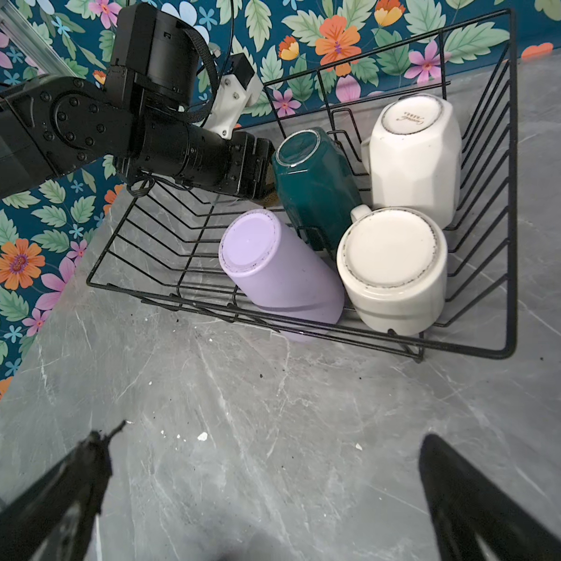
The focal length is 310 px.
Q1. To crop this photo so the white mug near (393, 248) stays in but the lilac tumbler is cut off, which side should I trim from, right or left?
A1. left

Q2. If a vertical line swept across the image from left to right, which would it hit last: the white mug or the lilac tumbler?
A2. the white mug

